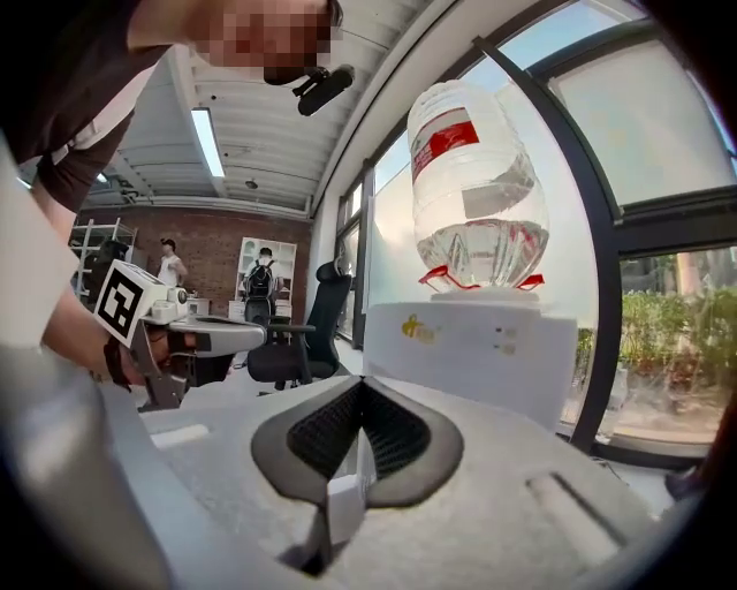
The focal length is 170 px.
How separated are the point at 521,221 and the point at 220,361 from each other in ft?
1.30

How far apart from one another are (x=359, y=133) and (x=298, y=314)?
2.97m

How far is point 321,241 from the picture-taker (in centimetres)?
256.3

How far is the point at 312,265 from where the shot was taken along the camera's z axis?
2785 mm

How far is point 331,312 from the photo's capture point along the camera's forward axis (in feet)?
3.67

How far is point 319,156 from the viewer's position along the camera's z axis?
1.97 meters

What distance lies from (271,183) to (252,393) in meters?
3.02

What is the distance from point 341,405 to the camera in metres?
0.09

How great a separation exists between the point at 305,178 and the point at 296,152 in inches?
20.82

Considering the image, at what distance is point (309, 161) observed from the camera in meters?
2.06

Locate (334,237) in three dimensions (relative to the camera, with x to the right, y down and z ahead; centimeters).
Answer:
(-51.6, -86.6, 265.7)

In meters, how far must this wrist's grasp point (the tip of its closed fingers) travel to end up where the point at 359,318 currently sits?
1.59

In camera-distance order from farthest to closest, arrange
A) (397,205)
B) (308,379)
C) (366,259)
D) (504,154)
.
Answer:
(366,259), (397,205), (308,379), (504,154)

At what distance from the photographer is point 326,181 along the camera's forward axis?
2.24 metres

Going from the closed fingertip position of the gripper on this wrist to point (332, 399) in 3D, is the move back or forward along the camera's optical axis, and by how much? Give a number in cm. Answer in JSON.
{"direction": "back", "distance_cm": 2.7}

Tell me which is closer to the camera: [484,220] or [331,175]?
[484,220]

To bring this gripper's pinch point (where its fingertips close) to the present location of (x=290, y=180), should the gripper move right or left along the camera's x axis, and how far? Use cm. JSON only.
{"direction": "left", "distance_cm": 122.9}

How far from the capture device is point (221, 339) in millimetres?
142

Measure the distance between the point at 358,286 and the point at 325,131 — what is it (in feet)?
6.17

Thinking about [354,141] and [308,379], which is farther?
[354,141]

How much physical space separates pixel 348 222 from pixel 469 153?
215.7cm

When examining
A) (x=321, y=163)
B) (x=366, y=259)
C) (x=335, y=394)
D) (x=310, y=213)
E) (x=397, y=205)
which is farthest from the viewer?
(x=310, y=213)

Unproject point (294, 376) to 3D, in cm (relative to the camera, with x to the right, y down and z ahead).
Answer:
(-40.9, 46.8, 88.2)

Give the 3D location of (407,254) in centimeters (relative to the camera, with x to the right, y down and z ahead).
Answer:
(28.6, -27.8, 121.6)

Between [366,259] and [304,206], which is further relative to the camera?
[304,206]

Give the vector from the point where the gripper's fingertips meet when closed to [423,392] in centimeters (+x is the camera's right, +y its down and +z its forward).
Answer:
(3.8, 0.2, -2.0)

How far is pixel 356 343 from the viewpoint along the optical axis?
167.1cm
